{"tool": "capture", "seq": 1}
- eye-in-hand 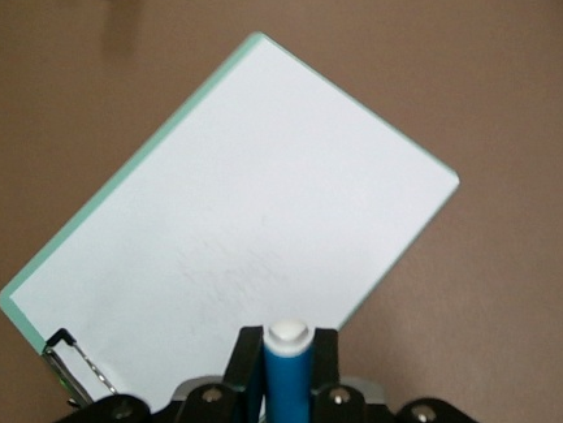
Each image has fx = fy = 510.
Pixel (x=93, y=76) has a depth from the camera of 46.7 centimeters.
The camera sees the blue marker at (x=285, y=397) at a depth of 15.7 centimeters.
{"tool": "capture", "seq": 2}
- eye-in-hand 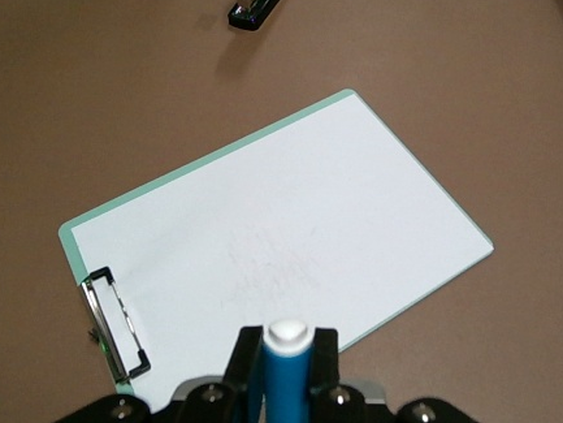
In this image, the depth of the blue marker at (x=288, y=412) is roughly 14.5 centimeters.
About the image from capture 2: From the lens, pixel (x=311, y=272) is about 41.6 centimeters away.
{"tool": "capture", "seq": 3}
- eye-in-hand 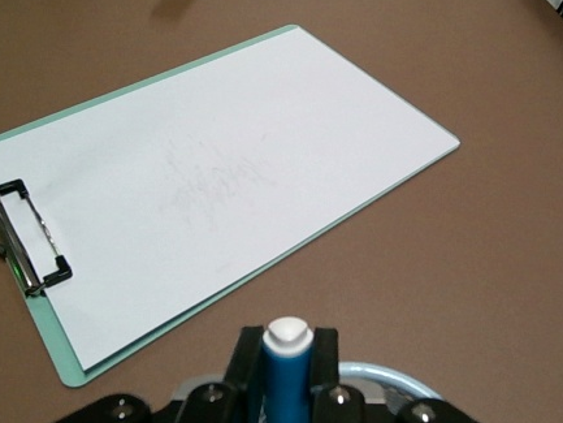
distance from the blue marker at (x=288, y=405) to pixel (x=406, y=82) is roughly 35.6 centimeters
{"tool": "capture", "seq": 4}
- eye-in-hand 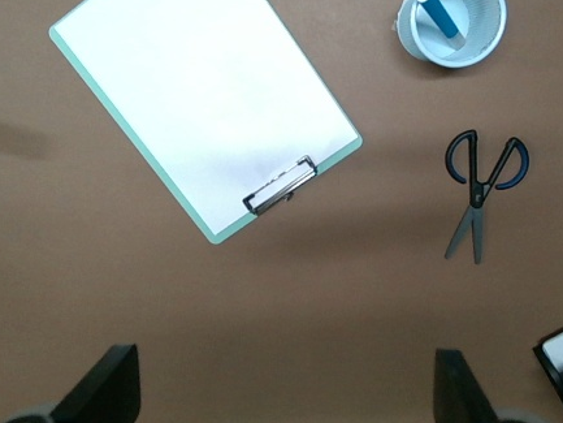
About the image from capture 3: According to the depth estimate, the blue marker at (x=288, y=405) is 14.3 centimeters from the camera.
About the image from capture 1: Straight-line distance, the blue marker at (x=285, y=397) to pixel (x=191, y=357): 23.7 centimeters.
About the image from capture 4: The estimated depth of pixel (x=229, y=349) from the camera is 66.6 centimeters.
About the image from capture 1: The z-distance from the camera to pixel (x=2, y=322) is 42.0 centimeters.
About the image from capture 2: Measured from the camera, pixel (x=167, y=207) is 46.0 centimeters away.
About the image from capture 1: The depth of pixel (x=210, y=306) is 38.6 centimeters.
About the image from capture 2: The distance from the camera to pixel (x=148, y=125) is 51.4 centimeters.
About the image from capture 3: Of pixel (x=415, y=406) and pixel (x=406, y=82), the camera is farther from pixel (x=406, y=82).
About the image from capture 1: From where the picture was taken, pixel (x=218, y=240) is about 39.9 centimeters away.
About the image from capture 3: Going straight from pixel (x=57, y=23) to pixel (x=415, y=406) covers 52.0 centimeters.
